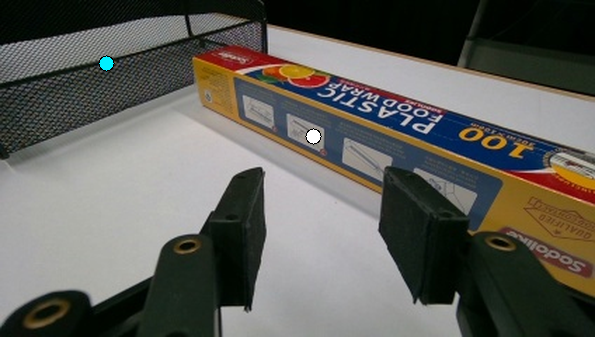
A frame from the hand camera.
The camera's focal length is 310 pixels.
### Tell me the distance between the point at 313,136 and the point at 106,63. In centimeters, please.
19.4 cm.

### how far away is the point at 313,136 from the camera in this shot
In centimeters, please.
24.0 cm.

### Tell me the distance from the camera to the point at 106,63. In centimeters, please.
26.6 cm.

